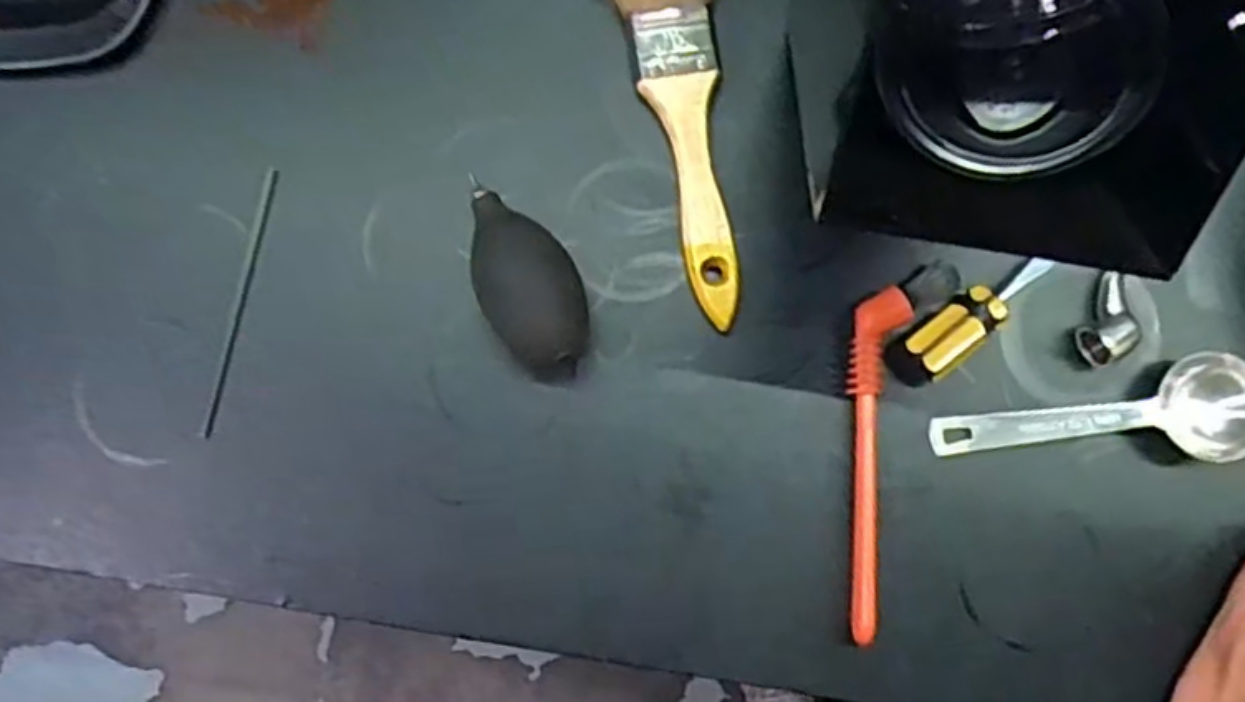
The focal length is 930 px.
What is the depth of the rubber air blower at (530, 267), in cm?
38.5
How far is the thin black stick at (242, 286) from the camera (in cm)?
40.0
